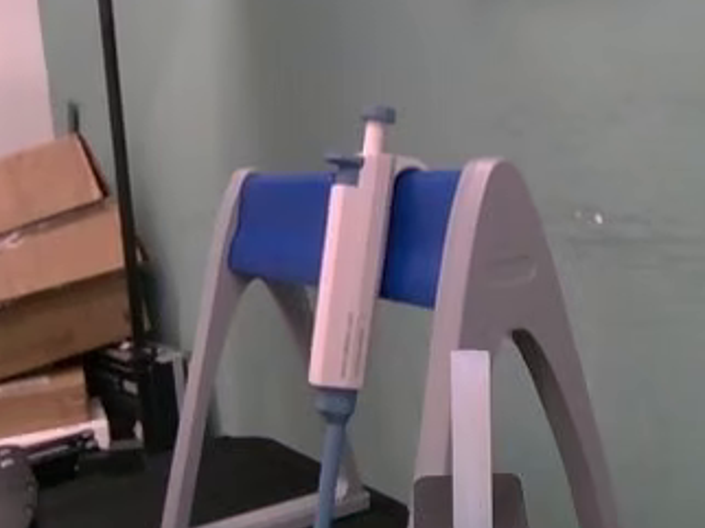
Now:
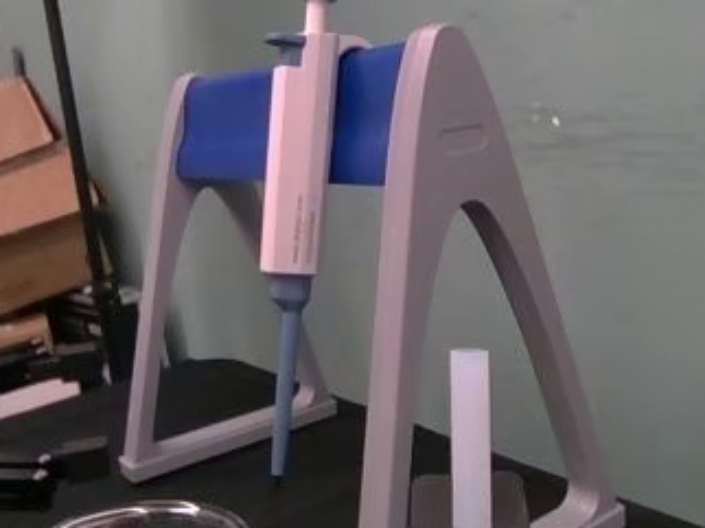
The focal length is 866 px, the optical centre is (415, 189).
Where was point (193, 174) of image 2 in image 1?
[245, 268]
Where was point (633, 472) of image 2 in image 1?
out of view
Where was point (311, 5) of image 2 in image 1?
[371, 126]
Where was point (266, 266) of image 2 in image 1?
[314, 378]
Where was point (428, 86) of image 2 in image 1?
[480, 219]
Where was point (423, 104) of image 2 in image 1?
[475, 236]
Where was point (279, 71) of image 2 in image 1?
[336, 189]
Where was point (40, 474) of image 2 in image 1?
out of view
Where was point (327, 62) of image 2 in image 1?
[383, 183]
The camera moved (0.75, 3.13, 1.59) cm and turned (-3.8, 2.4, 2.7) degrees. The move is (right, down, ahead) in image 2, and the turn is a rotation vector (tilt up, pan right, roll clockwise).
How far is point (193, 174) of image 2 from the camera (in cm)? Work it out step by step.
Same point in image 1: (245, 268)
Lens distortion: small
With the camera's turn undone = (245, 268) rotated by (3.8, -2.4, -2.7) degrees = (210, 220)
Disparity in y = 220 − 174 = 46 px
Pixels from centre = 220 − 189 = 31 px
Depth = (focal length × move down − pixels from centre × move ahead) ÷ disparity = (866 × 3.13 − 31 × 1.59) ÷ 46 = (2710.58 − 49.29) ÷ 46 = 2661.29 ÷ 46 = 57.9 cm
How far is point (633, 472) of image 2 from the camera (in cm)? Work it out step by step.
Same point in image 1: out of view, so can't triangulate
Estimated depth ≈ 83.7 cm
